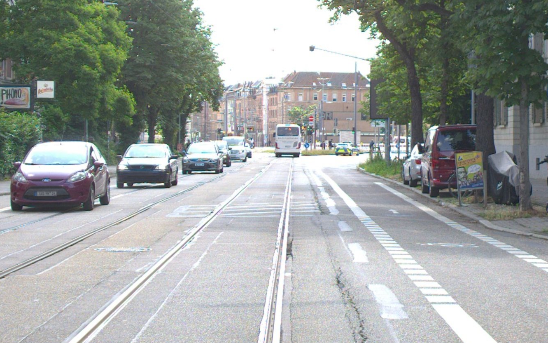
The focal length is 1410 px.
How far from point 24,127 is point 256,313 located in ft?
138

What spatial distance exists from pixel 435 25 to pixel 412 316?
107 ft

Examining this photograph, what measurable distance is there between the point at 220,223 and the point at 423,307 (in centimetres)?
1304

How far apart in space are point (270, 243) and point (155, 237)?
1.91 meters

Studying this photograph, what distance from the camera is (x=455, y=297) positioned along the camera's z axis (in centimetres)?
1372

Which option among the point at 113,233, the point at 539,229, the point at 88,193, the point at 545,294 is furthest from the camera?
the point at 88,193

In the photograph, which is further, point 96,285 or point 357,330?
point 96,285

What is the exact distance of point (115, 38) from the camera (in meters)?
70.3

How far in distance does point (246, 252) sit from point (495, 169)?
52.1 feet

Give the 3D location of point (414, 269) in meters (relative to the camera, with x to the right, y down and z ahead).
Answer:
(1.67, 1.15, 16.73)

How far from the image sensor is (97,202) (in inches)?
1172

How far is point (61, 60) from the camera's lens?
69.2 meters

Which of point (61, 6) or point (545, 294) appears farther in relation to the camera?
point (61, 6)

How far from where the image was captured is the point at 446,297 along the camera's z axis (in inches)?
542

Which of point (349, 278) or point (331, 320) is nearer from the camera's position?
point (331, 320)

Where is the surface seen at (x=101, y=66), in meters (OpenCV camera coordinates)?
(-8.22, -4.99, 67.49)

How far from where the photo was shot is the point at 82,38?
223ft

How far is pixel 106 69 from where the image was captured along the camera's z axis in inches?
2652

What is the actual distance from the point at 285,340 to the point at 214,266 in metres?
6.08

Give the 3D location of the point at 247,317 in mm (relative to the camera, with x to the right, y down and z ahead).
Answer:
(-227, 1241, 12089)

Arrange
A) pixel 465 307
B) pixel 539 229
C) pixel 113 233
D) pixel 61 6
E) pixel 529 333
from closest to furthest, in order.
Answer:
pixel 529 333 → pixel 465 307 → pixel 113 233 → pixel 539 229 → pixel 61 6

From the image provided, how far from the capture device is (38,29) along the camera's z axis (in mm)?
69924

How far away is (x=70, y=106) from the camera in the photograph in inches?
2635
